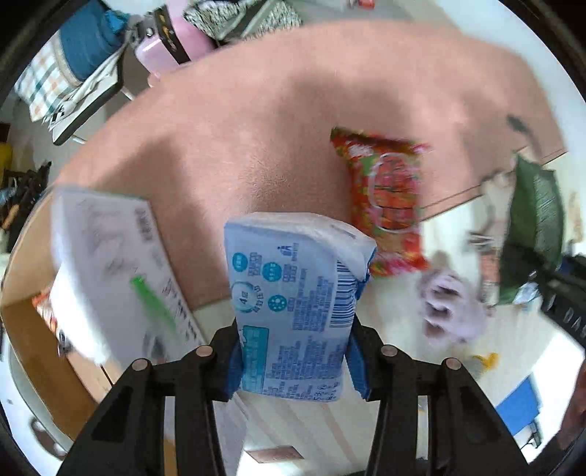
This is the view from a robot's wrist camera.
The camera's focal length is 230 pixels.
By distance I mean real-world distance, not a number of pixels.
Compute the norm of the vector from the spot at pixel (457,127) to the spot at pixel (329,112). 141 mm
Please tell me the depth of the spot at pixel (457,127) as seen from the camera. 162 mm
How far is the spot at pixel (198,247) from where the picture was taken? 175 mm
Depth reading at the spot at pixel (159,228)? 173 mm
Quick one: depth of the spot at pixel (193,119)? 161 mm
How far off is the spot at pixel (415,308) from whoever took this picture? 184 mm
